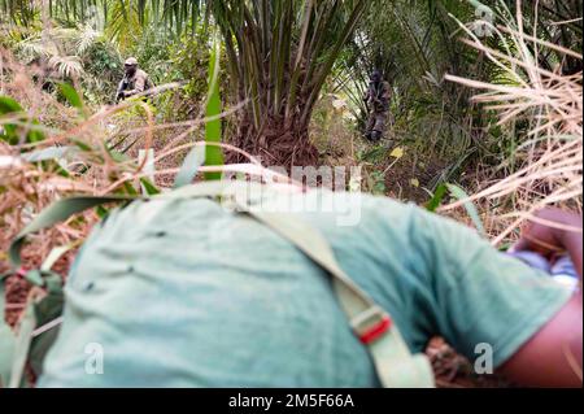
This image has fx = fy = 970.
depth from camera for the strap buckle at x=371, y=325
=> Estimated at 1.002 meters.
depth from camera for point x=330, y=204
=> Estimated at 1.106 meters.
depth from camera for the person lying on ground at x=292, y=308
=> Estimated at 1.005 meters.
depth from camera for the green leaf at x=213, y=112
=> Estimated at 1.577 meters.
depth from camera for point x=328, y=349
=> Estimated at 1.002 meters.
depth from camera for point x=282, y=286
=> Estimated at 1.017 meters.
